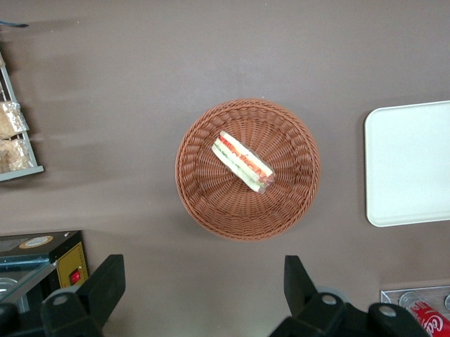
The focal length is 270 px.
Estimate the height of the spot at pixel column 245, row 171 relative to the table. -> 0.110 meters
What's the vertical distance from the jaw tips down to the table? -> 0.448 meters
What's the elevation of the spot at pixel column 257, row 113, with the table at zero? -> 0.035 meters
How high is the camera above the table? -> 0.600 meters
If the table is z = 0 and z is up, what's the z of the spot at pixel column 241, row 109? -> 0.046 meters
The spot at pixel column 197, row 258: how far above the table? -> 0.000 meters
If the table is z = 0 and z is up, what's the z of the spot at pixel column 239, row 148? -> 0.073 meters
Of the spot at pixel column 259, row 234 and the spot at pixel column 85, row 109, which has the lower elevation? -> the spot at pixel column 85, row 109
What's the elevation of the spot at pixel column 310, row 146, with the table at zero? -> 0.058 meters
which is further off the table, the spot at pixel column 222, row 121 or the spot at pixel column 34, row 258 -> the spot at pixel column 34, row 258
